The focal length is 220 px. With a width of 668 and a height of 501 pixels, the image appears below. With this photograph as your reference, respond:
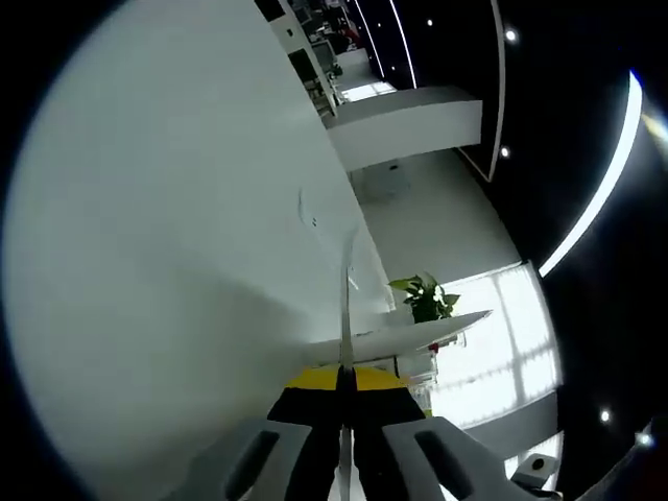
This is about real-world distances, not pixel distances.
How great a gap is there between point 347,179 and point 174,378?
920 mm

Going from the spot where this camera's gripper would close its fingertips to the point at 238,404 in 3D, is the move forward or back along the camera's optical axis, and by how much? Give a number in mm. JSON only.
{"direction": "back", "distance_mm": 23}

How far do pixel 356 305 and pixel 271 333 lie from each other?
0.311 meters

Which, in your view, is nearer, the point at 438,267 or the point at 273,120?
the point at 273,120

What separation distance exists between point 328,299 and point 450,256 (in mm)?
2563

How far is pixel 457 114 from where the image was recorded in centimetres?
190.9

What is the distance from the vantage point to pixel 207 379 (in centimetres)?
8.9

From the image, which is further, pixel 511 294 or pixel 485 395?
pixel 511 294

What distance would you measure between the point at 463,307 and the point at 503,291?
57.0 centimetres

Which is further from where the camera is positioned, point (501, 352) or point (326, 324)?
point (501, 352)

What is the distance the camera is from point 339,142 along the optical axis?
7.489 feet

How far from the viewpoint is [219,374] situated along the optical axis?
98mm

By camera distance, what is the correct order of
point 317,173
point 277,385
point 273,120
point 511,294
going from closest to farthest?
point 277,385 → point 273,120 → point 317,173 → point 511,294

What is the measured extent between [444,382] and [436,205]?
228.8 centimetres

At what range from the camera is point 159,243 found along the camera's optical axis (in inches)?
3.24

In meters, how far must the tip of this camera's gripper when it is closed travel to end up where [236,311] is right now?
0.071

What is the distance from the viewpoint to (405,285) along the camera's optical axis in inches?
43.08

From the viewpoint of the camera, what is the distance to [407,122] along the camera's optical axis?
2.074 meters

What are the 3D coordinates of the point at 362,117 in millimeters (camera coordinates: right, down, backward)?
(203, -1631, -2044)

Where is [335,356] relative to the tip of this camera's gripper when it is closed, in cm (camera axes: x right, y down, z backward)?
(-0.6, 4.3, -8.7)

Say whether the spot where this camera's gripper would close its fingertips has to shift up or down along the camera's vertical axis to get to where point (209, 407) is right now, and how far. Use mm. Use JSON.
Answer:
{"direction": "down", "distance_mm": 24}

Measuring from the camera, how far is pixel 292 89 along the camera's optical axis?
0.409 m

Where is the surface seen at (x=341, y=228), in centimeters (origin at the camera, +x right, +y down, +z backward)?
(-0.6, -8.9, -53.0)

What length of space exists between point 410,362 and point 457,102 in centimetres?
281.1

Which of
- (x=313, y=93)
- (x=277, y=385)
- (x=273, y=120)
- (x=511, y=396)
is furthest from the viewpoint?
(x=313, y=93)

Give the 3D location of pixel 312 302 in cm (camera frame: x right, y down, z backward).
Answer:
(-3.7, 4.4, -25.4)

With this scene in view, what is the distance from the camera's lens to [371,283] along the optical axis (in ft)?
2.497
